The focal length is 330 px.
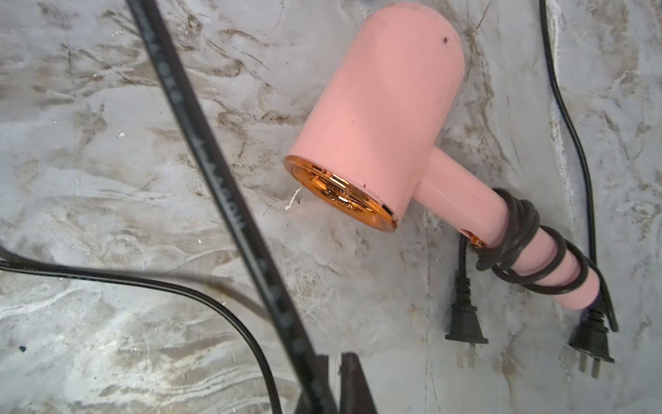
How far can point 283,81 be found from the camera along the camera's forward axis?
0.726 ft

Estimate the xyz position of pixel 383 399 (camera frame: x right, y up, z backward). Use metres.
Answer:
(0.038, -0.127, -0.240)

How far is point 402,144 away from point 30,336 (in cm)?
22.6

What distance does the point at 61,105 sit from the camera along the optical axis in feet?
0.619

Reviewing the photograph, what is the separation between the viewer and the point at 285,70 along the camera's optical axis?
222 millimetres

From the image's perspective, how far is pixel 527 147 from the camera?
0.275 m

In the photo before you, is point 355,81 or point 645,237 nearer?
point 355,81

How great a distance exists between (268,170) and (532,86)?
238 millimetres

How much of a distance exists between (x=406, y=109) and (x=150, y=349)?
0.648ft

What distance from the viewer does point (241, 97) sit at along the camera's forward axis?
21.4cm

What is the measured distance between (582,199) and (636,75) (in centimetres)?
13.8

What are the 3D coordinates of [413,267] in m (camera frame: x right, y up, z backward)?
(0.062, -0.041, -0.247)

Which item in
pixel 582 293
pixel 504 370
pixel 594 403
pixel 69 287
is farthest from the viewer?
pixel 594 403

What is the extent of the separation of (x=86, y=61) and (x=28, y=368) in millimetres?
165

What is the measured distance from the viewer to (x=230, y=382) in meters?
0.213

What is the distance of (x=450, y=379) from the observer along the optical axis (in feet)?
0.833

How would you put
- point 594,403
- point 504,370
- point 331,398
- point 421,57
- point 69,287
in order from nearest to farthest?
point 331,398 → point 421,57 → point 69,287 → point 504,370 → point 594,403

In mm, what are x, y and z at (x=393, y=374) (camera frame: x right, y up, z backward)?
(45, -112, -242)

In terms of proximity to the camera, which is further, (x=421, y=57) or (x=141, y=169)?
(x=141, y=169)

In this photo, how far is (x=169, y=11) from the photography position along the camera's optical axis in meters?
0.203

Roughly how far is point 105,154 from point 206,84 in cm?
7.1

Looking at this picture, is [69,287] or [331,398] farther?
[69,287]

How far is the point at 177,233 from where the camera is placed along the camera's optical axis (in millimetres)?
205
